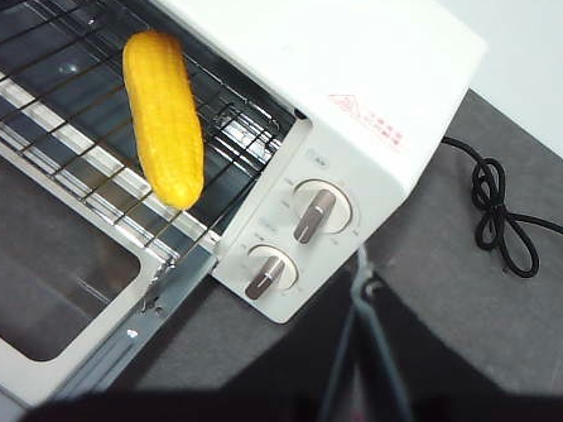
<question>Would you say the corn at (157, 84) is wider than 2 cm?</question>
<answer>yes</answer>
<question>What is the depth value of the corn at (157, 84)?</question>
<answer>363 mm</answer>
